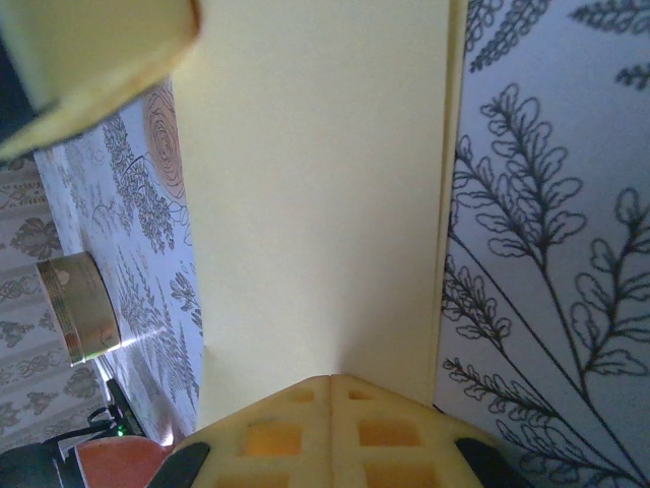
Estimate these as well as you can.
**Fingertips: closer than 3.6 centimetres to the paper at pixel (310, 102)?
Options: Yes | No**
No

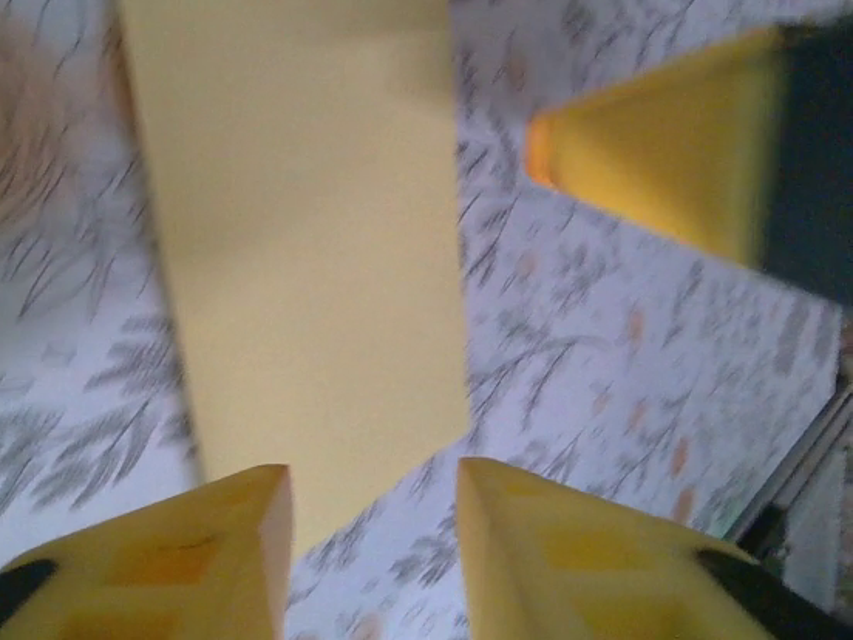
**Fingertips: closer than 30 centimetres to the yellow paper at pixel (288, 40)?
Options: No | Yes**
Yes

